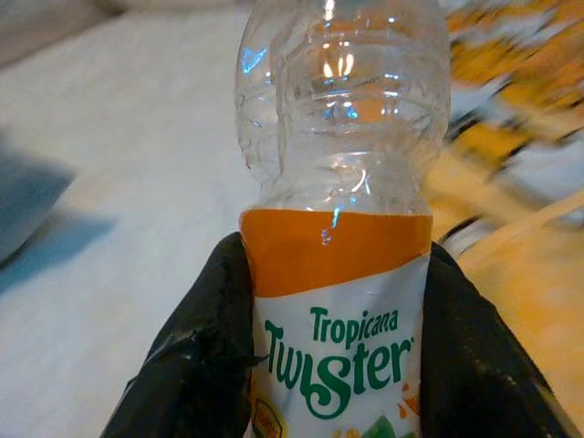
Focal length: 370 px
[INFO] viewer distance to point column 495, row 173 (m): 0.315
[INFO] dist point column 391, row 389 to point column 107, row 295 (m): 0.338
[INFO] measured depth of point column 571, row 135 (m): 0.344
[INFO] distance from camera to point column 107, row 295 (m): 0.342
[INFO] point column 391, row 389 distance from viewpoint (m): 0.066
